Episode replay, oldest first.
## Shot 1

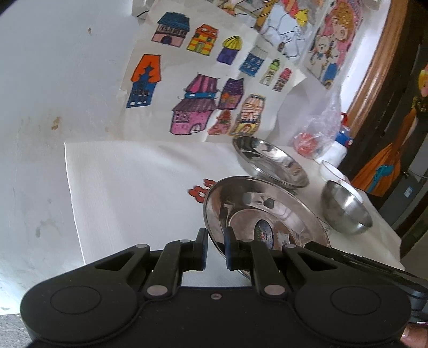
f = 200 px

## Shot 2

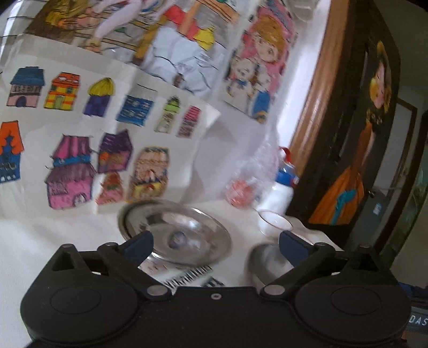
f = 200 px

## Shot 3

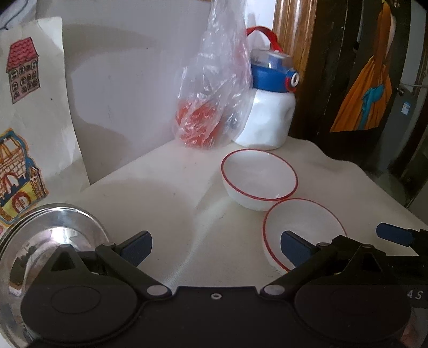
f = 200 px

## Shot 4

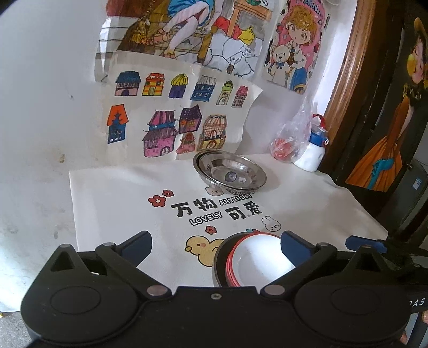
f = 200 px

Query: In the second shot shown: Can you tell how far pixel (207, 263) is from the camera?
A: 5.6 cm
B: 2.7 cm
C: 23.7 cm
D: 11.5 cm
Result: C
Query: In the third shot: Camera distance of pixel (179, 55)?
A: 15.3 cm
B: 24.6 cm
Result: B
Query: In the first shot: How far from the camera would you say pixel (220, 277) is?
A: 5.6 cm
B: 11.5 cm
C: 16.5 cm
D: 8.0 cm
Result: C
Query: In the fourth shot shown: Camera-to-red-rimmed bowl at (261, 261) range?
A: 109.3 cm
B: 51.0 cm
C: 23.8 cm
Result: C
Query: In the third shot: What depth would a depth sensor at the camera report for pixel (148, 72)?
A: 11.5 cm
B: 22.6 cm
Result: B
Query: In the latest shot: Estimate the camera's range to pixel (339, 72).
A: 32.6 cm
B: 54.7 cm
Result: B
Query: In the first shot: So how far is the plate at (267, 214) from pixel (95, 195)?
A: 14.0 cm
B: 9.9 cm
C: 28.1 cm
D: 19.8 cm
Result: D
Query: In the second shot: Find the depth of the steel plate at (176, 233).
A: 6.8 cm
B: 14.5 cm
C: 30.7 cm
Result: C
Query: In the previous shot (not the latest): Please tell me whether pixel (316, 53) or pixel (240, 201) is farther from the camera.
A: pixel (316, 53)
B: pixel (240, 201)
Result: A
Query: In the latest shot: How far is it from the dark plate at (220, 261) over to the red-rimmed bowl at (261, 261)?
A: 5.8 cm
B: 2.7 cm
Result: A
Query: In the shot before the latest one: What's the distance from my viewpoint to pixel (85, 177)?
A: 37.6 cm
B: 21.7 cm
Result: B
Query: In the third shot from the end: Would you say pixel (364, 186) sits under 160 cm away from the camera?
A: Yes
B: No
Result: A
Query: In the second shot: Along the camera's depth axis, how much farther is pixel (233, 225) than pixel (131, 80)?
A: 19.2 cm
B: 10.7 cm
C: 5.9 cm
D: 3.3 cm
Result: A
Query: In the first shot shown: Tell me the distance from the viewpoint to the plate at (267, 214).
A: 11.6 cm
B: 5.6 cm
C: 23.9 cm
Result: C
